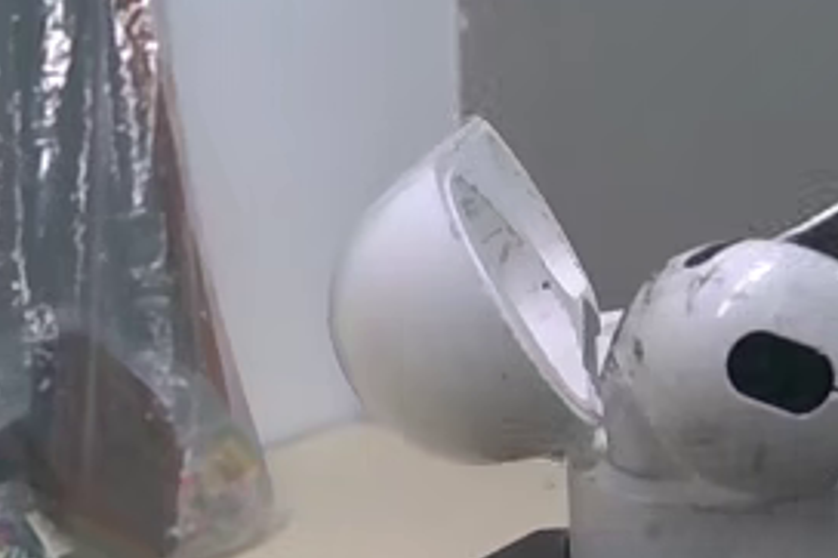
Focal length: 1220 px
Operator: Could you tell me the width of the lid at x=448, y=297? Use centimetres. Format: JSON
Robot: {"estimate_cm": 1.8}
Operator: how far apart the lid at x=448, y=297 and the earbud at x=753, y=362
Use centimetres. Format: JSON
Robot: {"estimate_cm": 2.0}
